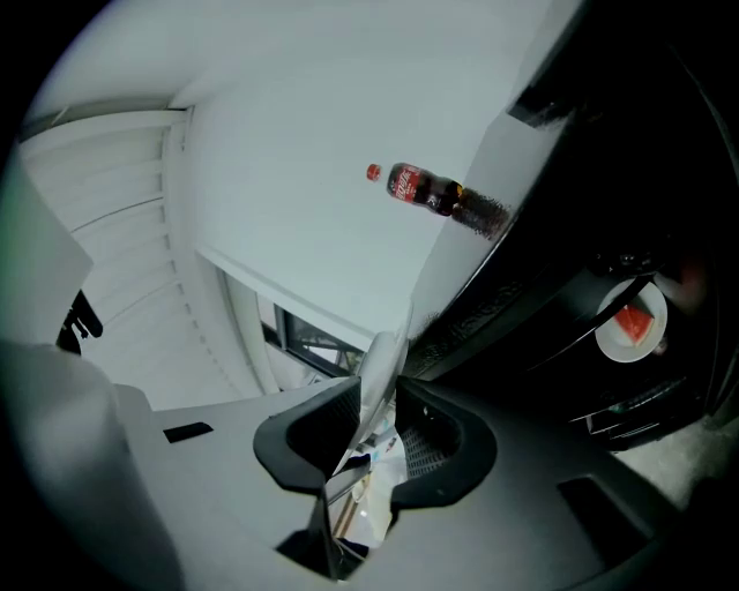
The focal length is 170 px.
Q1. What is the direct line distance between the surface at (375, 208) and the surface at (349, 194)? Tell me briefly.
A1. About 9.0cm.

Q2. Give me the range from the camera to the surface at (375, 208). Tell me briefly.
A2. 45.4cm, roughly.

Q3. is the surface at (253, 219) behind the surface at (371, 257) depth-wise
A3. yes

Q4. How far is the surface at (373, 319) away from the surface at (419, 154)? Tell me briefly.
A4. Approximately 53.6cm.

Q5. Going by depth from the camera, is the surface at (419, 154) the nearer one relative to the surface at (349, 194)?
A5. yes

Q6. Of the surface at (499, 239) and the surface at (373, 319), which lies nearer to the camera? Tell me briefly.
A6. The surface at (499, 239) is nearer.

